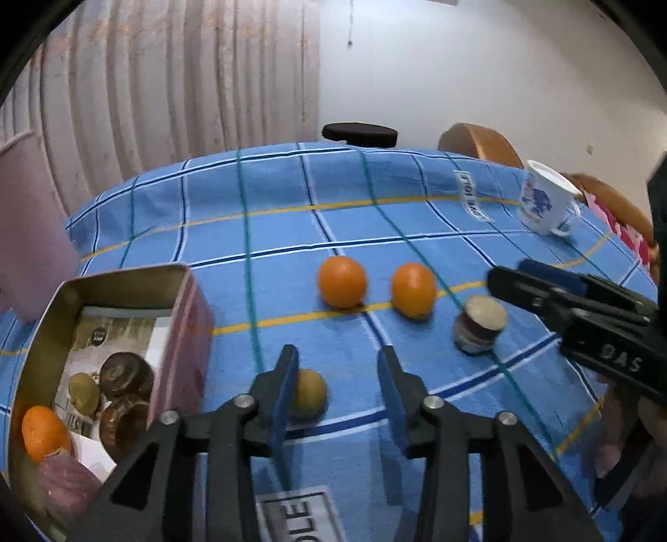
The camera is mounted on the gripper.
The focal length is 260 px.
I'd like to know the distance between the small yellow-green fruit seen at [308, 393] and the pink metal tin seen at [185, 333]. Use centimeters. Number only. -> 7.1
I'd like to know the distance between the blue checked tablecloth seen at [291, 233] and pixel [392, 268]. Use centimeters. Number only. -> 10.7
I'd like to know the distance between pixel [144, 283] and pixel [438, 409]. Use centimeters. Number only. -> 19.0
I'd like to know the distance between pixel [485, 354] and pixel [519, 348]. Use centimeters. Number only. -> 3.5
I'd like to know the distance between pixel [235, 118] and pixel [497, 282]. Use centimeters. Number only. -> 154.2
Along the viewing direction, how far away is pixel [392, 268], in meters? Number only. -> 0.219
